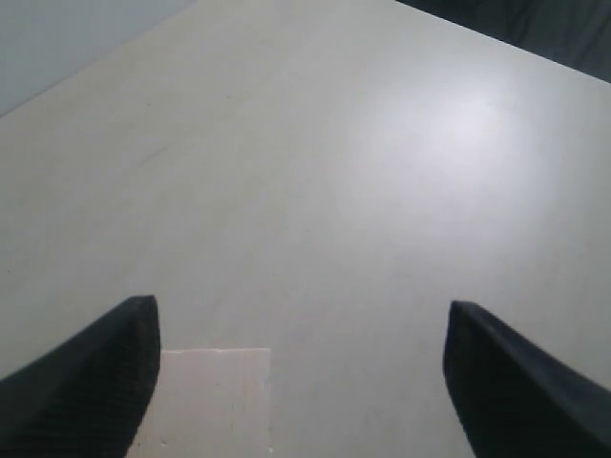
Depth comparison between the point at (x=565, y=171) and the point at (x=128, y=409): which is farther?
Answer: The point at (x=565, y=171) is deeper.
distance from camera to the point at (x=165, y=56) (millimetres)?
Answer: 545 mm or so.
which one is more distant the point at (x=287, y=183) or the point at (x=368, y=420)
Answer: That would be the point at (x=287, y=183).
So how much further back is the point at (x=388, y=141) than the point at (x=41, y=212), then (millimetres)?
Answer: 124 mm, approximately.
